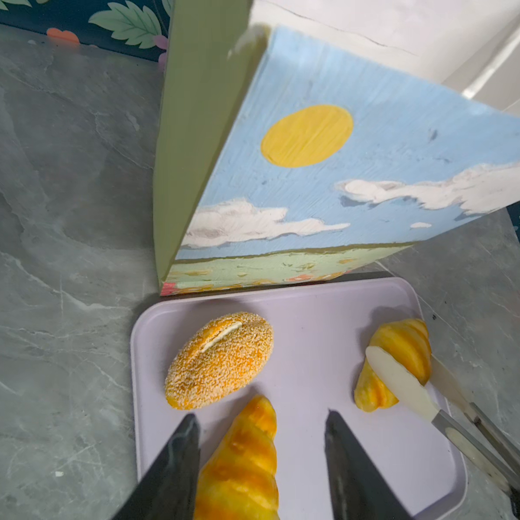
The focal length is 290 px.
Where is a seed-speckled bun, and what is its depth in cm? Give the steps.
Pixel: (225, 356)
Opposite edges: (192, 337), (242, 387)
Apparent span = √((242 − 192)² + (387 − 337)²) = 71 px
Actual span ≈ 6.0 cm
Depth = focal length × actual span ÷ apparent span = 290 × 6.0 ÷ 71 = 24.5 cm
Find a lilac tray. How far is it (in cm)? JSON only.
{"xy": [326, 318], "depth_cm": 36.3}
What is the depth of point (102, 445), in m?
0.244
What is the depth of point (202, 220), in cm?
13.6
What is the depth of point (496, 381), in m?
0.462
